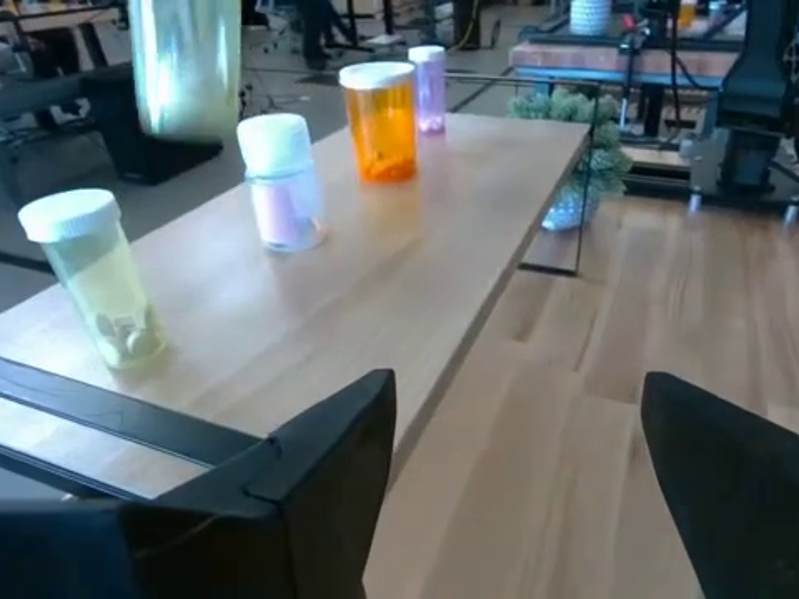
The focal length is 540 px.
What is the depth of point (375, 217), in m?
0.308
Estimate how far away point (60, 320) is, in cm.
22.6
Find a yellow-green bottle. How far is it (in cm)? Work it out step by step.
Position in the image: (100, 275)
Endpoints: (59, 193), (141, 357)
Size in the image = √((141 − 59)² + (357 − 193)²) = 183 px
Actual size ≈ 6.3 cm
Depth = focal length × actual size / size in the image = 540 × 6.3 / 183 = 18.6 cm
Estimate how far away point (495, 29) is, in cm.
518.0
